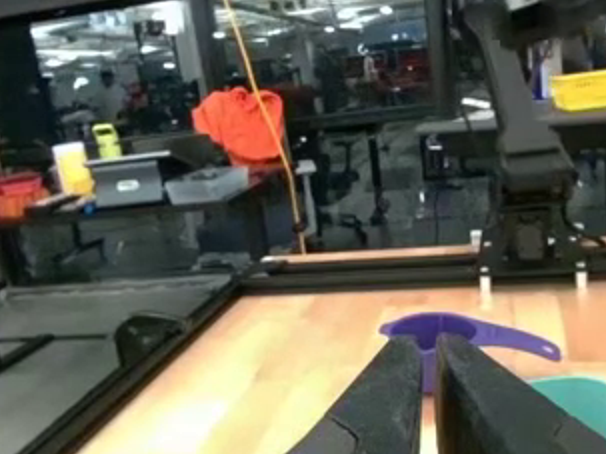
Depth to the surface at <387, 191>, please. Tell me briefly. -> 12.2 ft or so.
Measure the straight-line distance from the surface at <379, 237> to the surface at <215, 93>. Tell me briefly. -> ~3.9 ft
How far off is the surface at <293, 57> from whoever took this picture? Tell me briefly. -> About 12.1 ft.
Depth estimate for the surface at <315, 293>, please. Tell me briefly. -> About 2.7 ft from the camera.
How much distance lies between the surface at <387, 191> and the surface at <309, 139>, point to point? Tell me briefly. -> Close to 1.8 ft.
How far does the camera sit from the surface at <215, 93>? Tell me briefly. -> Close to 11.9 ft.
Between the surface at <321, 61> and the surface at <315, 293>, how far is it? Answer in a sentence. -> It comes to 9.9 ft.
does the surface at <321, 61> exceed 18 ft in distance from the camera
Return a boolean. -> False
